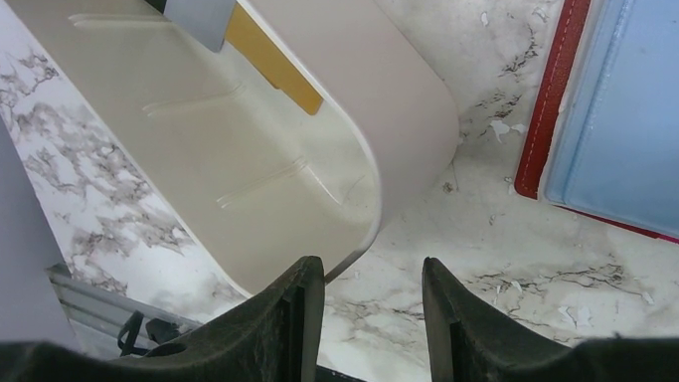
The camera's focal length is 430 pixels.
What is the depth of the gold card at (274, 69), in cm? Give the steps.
Real size ≈ 6.5 cm
Endpoints: (229, 19), (314, 114)
Apparent size = √((314 − 229)² + (114 − 19)²) = 127 px
Depth = focal length × real size ÷ apparent size = 430 × 6.5 ÷ 127 = 22.0 cm
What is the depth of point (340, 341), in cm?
29.0
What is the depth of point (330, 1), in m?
0.156
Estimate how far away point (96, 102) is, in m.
0.191
